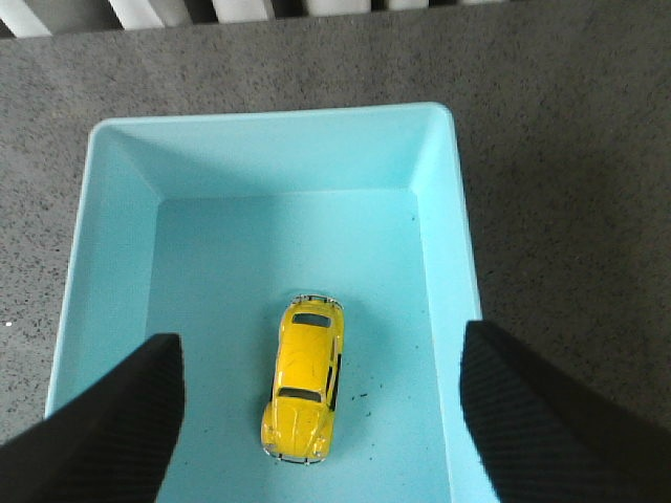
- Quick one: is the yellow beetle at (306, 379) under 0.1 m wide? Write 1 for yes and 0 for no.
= 1
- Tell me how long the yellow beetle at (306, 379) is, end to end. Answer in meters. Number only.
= 0.114
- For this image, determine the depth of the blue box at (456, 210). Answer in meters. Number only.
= 0.324
